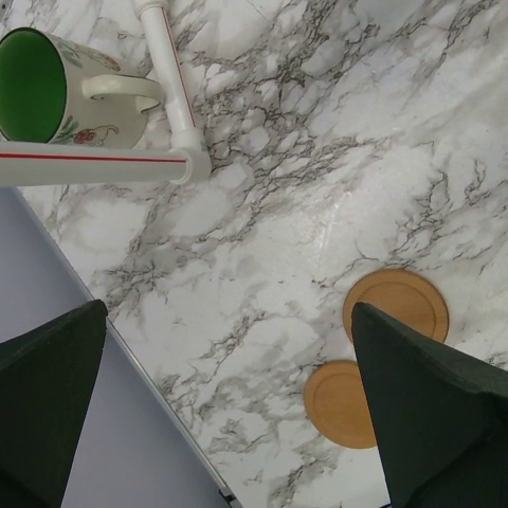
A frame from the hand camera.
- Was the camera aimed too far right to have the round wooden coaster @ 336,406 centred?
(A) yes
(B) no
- (B) no
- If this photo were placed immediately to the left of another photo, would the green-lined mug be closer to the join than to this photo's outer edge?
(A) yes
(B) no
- (B) no
